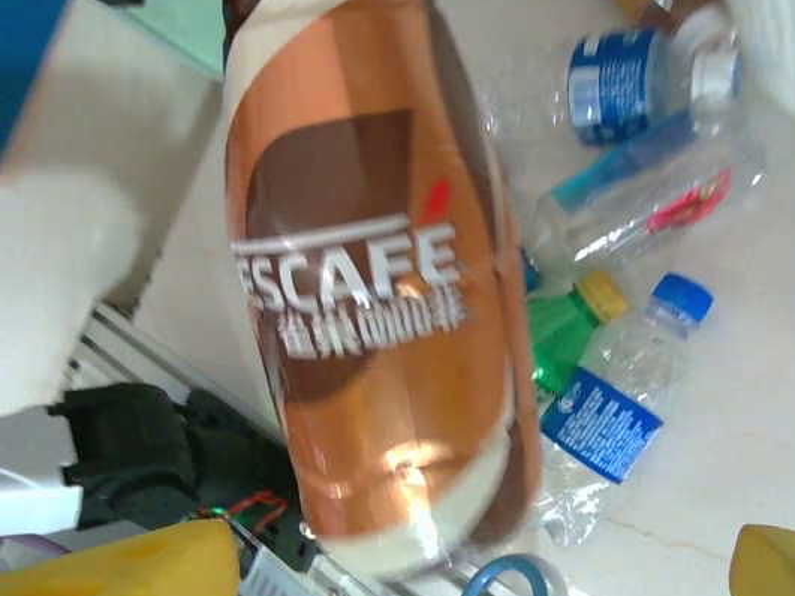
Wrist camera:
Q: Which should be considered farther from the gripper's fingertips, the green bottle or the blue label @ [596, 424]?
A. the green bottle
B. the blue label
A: A
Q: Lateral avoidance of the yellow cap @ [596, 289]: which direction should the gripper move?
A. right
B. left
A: B
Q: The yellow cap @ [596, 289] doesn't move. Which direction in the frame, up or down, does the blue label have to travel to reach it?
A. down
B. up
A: B
